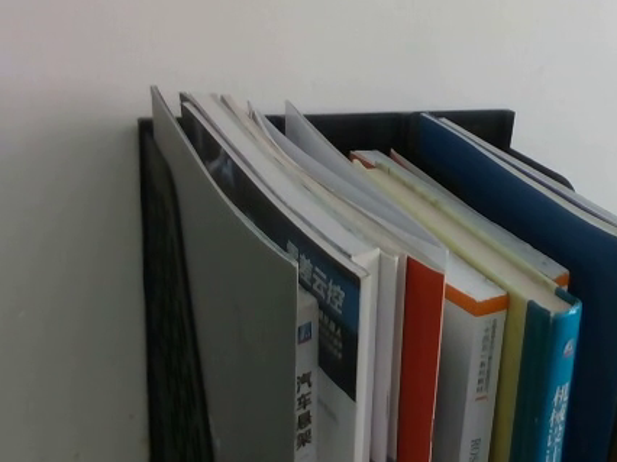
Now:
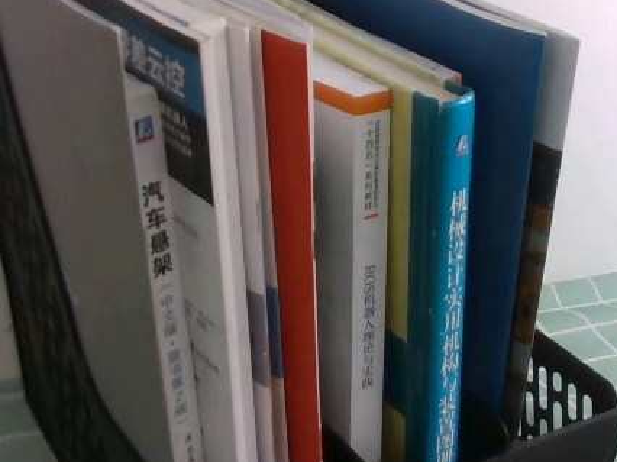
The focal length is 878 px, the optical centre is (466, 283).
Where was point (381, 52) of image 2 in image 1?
[501, 251]
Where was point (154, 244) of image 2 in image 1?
[299, 422]
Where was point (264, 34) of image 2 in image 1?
[409, 260]
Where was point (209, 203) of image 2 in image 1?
[351, 399]
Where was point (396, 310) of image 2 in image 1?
out of view
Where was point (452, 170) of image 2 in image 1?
[557, 369]
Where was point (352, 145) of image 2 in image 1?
[471, 339]
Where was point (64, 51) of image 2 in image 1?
[244, 259]
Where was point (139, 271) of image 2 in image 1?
[284, 442]
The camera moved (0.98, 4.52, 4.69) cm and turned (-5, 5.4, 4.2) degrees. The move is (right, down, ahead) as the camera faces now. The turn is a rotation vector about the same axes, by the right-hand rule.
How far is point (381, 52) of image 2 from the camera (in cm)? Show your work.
In image 1: (501, 251)
Lens distortion: small
Without the rotation = (501, 251) rotated by (5, -5.4, -4.2) degrees = (413, 174)
Disparity in y = 174 - 52 = 122 px
Pixels from centre = 174 - 283 = -109 px
Depth = (focal length · move down - pixels from centre · move ahead) / disparity = (878 · 4.52 - (-109) · 4.69) / 122 = (3968.56 - (-511.21)) / 122 = 4479.77 / 122 = 36.7 cm
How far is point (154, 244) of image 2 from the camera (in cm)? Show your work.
In image 1: (299, 422)
Lens distortion: small
Without the rotation = (299, 422) rotated by (5, -5.4, -4.2) degrees = (222, 362)
Disparity in y = 362 - 244 = 118 px
Pixels from centre = 362 - 283 = 79 px
Depth = (focal length · move down - pixels from centre · move ahead) / disparity = (878 · 4.52 - 79 · 4.69) / 118 = (3968.56 - 370.51) / 118 = 3598.05 / 118 = 30.5 cm
